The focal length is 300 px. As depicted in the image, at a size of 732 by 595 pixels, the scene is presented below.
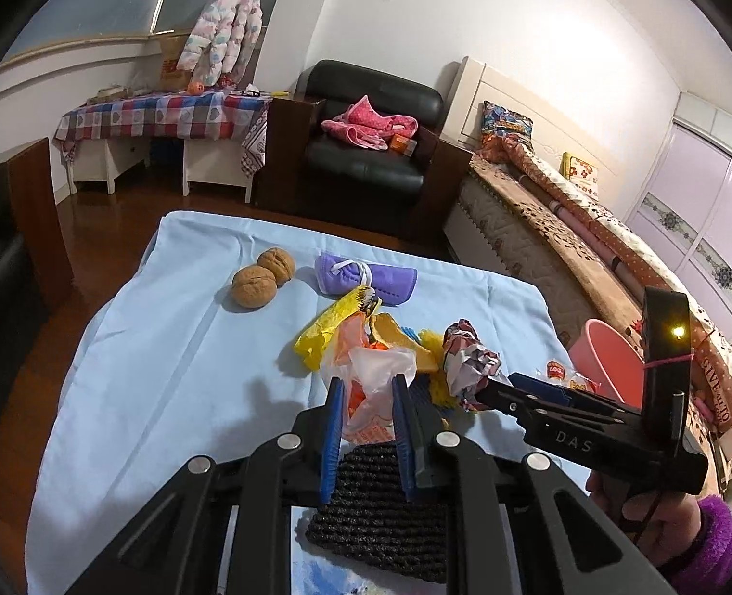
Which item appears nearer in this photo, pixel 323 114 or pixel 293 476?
pixel 293 476

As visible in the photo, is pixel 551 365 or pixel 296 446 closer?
pixel 296 446

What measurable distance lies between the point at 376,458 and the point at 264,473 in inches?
4.77

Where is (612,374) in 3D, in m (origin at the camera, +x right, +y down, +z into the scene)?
(0.450, 0.134, 0.387)

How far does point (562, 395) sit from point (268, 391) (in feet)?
0.728

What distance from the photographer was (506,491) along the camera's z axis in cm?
6.0

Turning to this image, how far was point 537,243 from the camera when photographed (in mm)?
814

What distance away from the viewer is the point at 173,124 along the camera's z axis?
964 mm

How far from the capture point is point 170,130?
0.982 meters

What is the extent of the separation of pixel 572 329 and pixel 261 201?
4.407ft

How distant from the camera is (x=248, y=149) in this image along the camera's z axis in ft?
3.616

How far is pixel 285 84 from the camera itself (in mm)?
1414

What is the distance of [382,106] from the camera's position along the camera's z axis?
142.8 cm

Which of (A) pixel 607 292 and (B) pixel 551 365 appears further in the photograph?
(A) pixel 607 292

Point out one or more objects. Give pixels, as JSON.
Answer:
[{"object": "flimsy plastic bag", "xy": [376, 389]}]

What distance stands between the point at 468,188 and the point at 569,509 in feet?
4.615

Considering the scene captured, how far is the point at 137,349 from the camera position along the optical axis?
0.172 m

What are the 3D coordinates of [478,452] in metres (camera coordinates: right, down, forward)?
(0.030, 0.041, 0.068)
